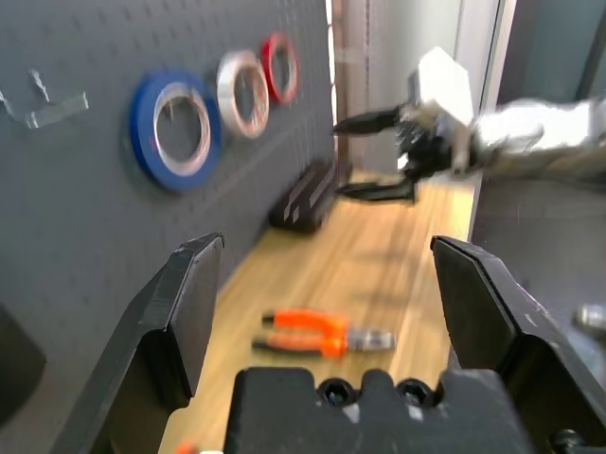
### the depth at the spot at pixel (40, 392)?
Depth: 29.2 cm.

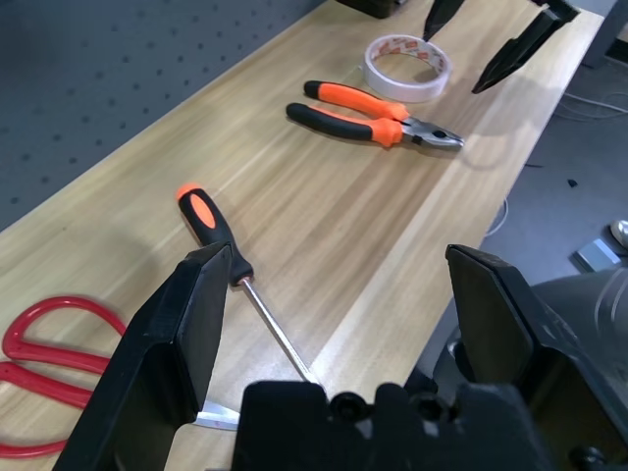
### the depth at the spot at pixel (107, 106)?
Depth: 29.3 cm.

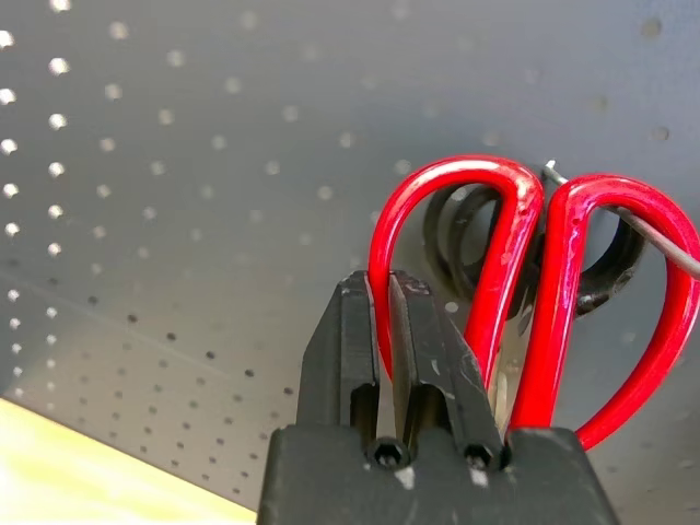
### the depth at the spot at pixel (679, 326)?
Depth: 10.9 cm.

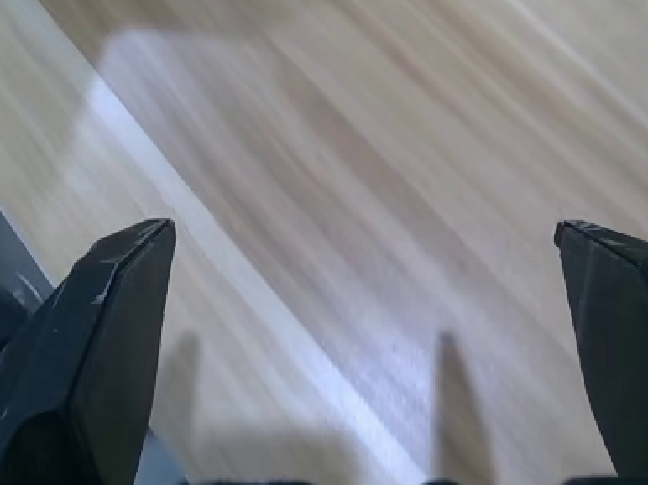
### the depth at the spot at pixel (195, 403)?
Depth: 19.7 cm.

